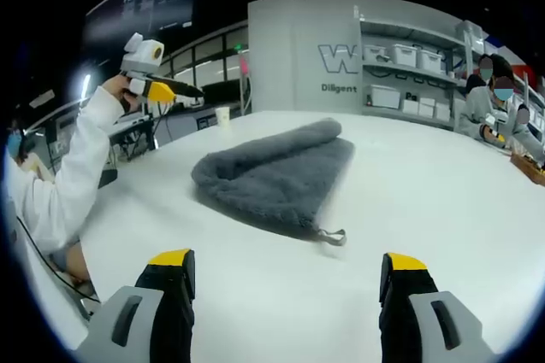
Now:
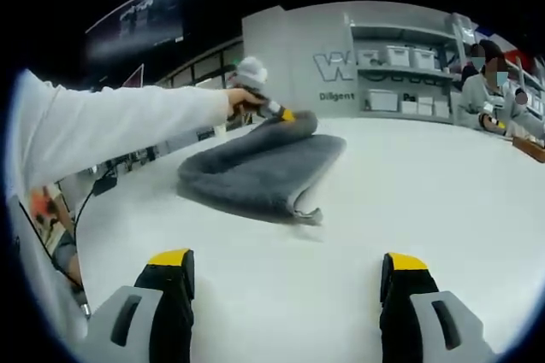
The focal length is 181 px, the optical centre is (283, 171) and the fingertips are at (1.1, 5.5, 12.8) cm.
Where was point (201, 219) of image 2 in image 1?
[221, 229]
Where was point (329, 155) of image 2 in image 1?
[344, 164]
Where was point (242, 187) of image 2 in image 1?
[262, 198]
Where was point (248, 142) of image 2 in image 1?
[265, 148]
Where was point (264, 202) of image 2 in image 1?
[291, 221]
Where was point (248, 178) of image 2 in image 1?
[266, 188]
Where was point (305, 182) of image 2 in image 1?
[326, 197]
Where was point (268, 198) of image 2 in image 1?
[294, 216]
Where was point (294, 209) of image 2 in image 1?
[319, 227]
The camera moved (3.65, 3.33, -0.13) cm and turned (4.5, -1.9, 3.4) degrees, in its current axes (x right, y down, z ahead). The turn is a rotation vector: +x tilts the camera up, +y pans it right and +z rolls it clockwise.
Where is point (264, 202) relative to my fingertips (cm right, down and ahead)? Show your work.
Match in image 1: (291, 221)
Lens distortion: small
Without the rotation = (291, 221) rotated by (-4.5, 1.9, -3.4) degrees = (301, 236)
Parallax in x = 301 - 264 = 37 px
Pixels from centre = 301 - 283 = 18 px
Depth = (focal length * move right - pixels from centre * move ahead) / parallax = (181 * 3.65 - 18 * (-0.13)) / 37 = (660.65 - (-2.34)) / 37 = 662.99 / 37 = 17.9 cm
Right of the camera = (x - centre x) * depth / focal length = (264 - 283) * 17.9 / 181 = -1.9 cm
Down from the camera = (y - centre y) * depth / focal length = (202 - 171) * 17.9 / 181 = 3.1 cm
From the fingertips = (right, down, depth) - fingertips = (-1.9, 3.1, 17.9) - (1.1, 5.5, 12.8) = (-3.0, -2.4, 5.1) cm
Is that point where the fingertips would close? no
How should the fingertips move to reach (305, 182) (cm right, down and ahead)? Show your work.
Match in image 1: (326, 197)
Lens distortion: small
Without the rotation = (326, 197) rotated by (-4.5, 1.9, -3.4) degrees = (335, 209)
Parallax in x = 335 - 305 = 30 px
Pixels from centre = 335 - 283 = 52 px
Depth = (focal length * move right - pixels from centre * move ahead) / parallax = (181 * 3.65 - 52 * (-0.13)) / 30 = (660.65 - (-6.76)) / 30 = 667.41 / 30 = 22.2 cm
Right of the camera = (x - centre x) * depth / focal length = (305 - 283) * 22.2 / 181 = 2.7 cm
Down from the camera = (y - centre y) * depth / focal length = (182 - 171) * 22.2 / 181 = 1.3 cm
From the fingertips = (right, down, depth) - fingertips = (2.7, 1.3, 22.2) - (1.1, 5.5, 12.8) = (1.6, -4.2, 9.4) cm
Is that point where the fingertips would close? no
